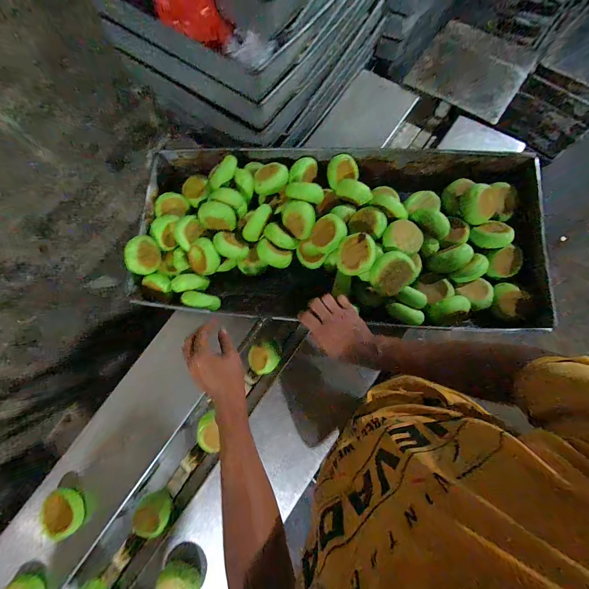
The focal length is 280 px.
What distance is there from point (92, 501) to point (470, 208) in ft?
3.208

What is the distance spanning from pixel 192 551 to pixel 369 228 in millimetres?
709

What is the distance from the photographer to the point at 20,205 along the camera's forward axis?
69.9 centimetres

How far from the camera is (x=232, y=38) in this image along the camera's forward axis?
0.508 m

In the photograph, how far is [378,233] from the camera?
0.545 metres

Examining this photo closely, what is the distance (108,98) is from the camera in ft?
2.293

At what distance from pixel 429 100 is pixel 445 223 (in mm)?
409

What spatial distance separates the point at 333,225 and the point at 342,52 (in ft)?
1.572

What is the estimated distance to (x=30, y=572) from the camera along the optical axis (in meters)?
0.531

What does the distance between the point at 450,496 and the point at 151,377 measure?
661mm

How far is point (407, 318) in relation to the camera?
0.535 m

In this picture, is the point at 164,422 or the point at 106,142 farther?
the point at 106,142

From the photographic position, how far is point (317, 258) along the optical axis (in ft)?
1.932

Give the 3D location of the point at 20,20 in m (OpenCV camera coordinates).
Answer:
(-0.536, -0.534, 0.546)

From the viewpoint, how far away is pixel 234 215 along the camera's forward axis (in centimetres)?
56.8

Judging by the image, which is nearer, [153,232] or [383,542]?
[383,542]

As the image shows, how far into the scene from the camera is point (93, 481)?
57.9 centimetres

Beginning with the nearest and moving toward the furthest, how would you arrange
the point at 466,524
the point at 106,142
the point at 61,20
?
the point at 466,524 → the point at 61,20 → the point at 106,142

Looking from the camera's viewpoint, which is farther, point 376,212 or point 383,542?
point 376,212

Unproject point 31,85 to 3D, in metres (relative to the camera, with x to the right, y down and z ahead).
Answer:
(-0.569, -0.451, 0.605)

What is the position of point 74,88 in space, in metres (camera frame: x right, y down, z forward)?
(-0.510, -0.476, 0.648)

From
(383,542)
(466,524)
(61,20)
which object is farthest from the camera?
(61,20)

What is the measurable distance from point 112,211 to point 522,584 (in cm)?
104.4
